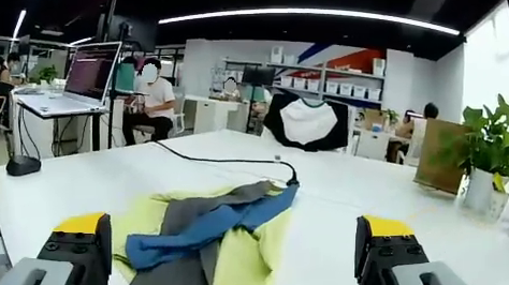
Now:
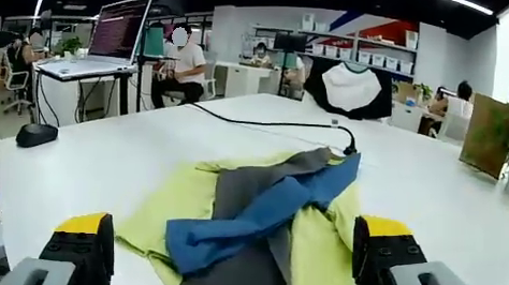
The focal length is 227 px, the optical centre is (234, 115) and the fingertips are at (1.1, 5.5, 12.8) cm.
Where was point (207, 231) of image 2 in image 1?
[154, 241]
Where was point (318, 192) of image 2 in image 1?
[249, 217]
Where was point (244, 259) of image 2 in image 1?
[180, 263]
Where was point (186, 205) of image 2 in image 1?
[142, 224]
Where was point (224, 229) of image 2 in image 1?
[167, 241]
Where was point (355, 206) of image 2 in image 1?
[285, 228]
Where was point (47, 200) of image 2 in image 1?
[33, 221]
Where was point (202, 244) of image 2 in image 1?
[149, 250]
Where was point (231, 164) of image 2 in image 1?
[180, 195]
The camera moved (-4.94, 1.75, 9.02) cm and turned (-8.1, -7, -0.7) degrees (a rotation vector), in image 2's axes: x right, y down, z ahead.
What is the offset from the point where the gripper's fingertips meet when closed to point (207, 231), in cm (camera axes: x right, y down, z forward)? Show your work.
Same point in image 1: (154, 241)
Lens distortion: too large to triangulate
Depth by eye: about 19.4 cm
Right of the camera: about -2.6 cm
Down from the camera: about 11.0 cm
Offset = (right, down, depth) - fingertips = (-2.6, 11.0, 19.4) - (1.1, 5.5, 12.8) = (-3.7, 5.5, 6.6) cm
Between the fingers? no
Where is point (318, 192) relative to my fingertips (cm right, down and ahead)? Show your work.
Same point in image 1: (249, 217)
Lens distortion: too large to triangulate
Depth by eye: about 30.1 cm
Right of the camera: about 12.3 cm
Down from the camera: about 11.2 cm
Offset = (right, down, depth) - fingertips = (12.3, 11.2, 30.1) - (1.1, 5.5, 12.8) = (11.2, 5.7, 17.3) cm
Between the fingers? no
